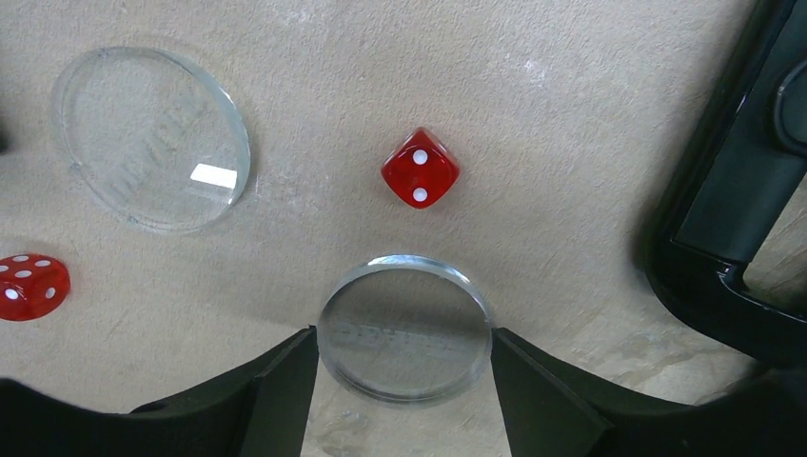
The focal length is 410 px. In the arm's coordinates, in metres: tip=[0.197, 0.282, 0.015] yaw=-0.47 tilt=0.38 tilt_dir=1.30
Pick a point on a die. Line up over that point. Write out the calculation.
Die: pixel (422, 168)
Spot straight below the gripper: (406, 323)
Offset right in the picture ~ 0.006 m
Offset up in the picture ~ 0.061 m
Picture right, in the arm's axes = (cos(yaw), sin(yaw)) = (cos(-0.47), sin(-0.47)) = (0.892, -0.453)
Picture up, in the arm's axes = (-sin(yaw), cos(yaw)) = (0.453, 0.892)
Move = offset right * picture right + offset up * picture up = 0.006 * (0.892, -0.453) + 0.061 * (0.453, 0.892) = (0.033, 0.052) m
Goal = tip + move = (0.197, 0.282) + (0.033, 0.052) = (0.230, 0.334) m
Length of the move = sqrt(0.033**2 + 0.052**2) = 0.062 m
Lined up before the move (within 0.02 m)? 0.062 >= 0.02, so no
